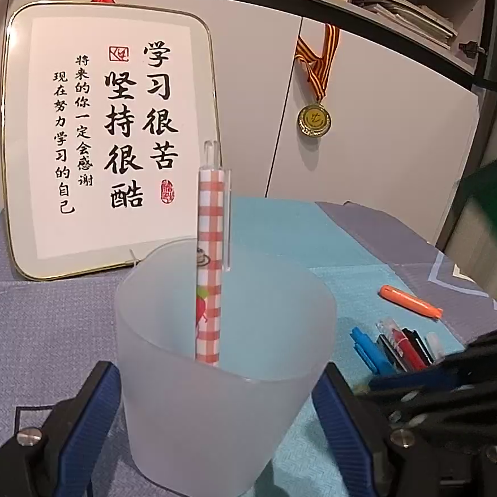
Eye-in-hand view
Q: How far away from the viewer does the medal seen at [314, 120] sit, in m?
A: 0.575 metres.
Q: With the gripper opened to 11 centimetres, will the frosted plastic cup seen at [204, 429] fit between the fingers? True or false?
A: True.
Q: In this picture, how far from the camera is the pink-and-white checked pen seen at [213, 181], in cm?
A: 10.3 centimetres.
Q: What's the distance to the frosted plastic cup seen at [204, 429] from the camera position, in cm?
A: 9.7 centimetres.
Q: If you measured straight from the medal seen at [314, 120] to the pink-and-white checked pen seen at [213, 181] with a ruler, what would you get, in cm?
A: 56.8 centimetres.
